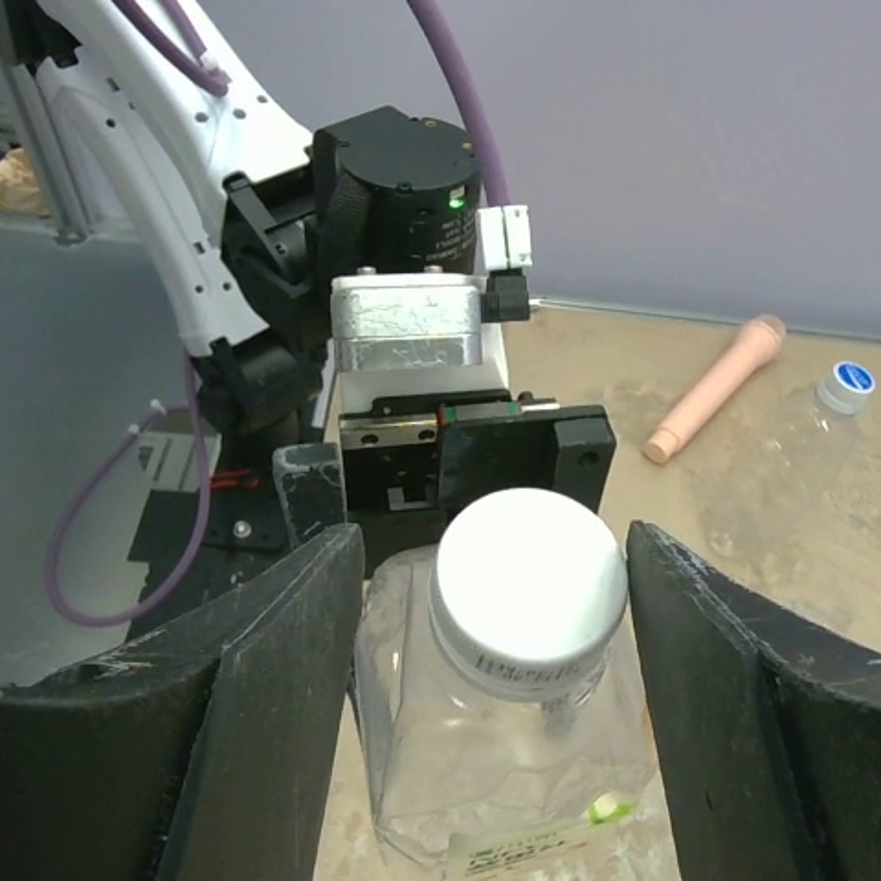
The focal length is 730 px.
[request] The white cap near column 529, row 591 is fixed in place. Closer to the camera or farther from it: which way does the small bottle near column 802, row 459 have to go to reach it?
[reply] Closer
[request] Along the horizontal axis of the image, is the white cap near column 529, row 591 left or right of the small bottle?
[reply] Left
